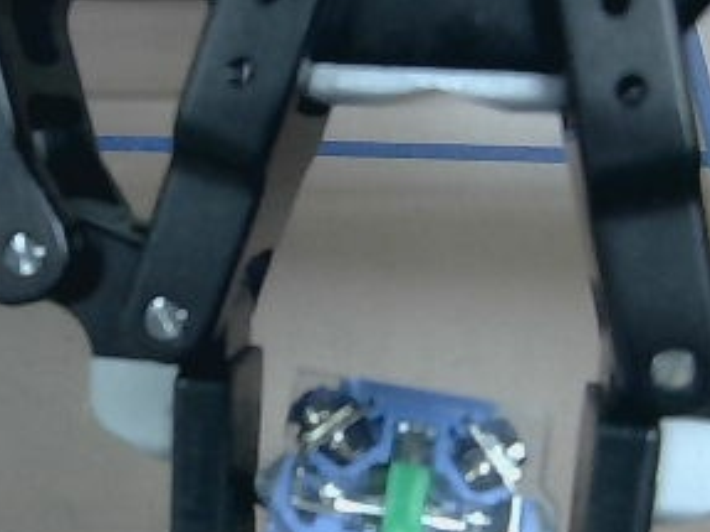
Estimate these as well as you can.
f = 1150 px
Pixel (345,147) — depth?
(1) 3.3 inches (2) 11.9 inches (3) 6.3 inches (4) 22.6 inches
(4)
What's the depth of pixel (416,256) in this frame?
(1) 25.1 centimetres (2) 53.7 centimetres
(2)
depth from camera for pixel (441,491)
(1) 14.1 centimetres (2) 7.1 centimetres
(1)
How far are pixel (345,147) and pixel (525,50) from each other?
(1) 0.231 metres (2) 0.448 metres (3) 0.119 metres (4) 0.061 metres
(2)
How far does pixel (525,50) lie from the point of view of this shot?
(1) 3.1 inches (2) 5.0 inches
(2)
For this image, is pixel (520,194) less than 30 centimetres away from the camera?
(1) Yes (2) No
(2)
